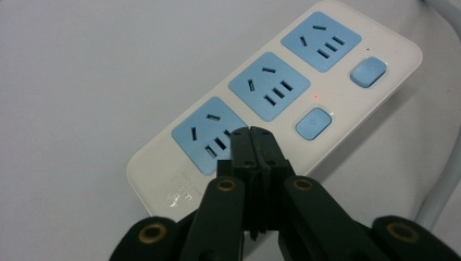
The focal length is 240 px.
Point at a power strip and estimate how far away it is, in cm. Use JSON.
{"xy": [308, 88], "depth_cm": 12.9}
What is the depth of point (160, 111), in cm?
17.4
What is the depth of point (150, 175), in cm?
12.4
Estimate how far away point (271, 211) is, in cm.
7.9
